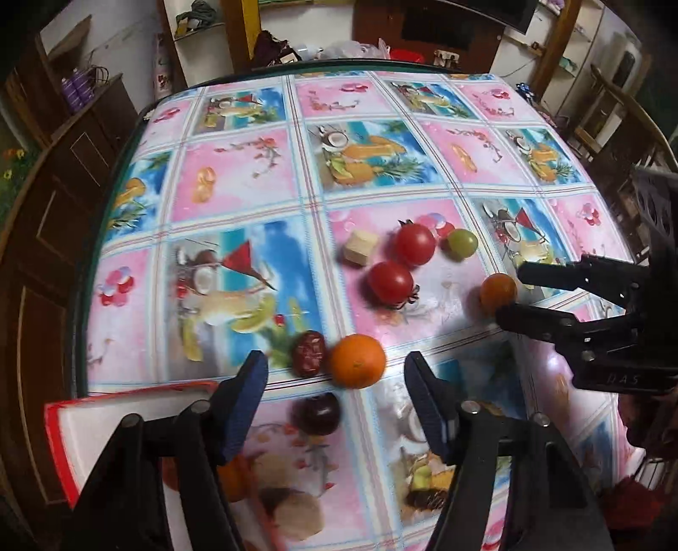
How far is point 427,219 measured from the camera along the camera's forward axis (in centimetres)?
21.5

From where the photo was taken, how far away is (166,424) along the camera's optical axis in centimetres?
6.6

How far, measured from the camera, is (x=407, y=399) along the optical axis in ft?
0.53

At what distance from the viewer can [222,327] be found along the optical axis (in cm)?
17.5

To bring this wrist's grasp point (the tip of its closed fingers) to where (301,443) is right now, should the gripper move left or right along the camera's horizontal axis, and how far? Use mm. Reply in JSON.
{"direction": "left", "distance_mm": 22}

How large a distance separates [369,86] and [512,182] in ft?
0.84

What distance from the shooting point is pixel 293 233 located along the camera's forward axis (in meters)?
0.21

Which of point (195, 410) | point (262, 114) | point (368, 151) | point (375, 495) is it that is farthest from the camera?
point (262, 114)

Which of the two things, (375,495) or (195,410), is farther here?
(375,495)

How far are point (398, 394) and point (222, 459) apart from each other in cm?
12.7

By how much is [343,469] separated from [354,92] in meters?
0.44

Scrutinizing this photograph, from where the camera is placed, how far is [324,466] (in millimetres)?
142

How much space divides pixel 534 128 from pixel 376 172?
13.18 inches

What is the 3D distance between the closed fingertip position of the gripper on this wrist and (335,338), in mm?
45

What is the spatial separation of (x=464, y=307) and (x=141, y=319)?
25.9 cm

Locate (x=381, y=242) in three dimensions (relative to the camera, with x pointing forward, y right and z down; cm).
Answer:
(20.5, 3.6, -3.6)

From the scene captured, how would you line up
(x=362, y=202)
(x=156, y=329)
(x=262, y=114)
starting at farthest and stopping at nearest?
(x=262, y=114), (x=362, y=202), (x=156, y=329)

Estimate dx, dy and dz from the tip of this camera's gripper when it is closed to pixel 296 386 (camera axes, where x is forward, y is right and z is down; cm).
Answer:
(3.2, -2.6, 3.1)

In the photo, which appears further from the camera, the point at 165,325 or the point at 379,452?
the point at 165,325

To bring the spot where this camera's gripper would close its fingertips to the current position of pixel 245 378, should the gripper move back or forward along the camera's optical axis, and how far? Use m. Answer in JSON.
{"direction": "back", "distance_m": 0.041}

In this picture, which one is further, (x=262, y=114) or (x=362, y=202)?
(x=262, y=114)

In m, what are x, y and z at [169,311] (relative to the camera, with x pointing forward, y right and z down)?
(0.175, -0.131, 0.019)

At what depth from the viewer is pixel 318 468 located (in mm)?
142

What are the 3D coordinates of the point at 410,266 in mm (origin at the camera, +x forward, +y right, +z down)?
(197, 57, -16)

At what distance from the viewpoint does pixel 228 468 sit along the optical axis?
112 millimetres

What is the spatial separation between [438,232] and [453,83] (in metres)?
0.37

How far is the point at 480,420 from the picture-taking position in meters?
0.07
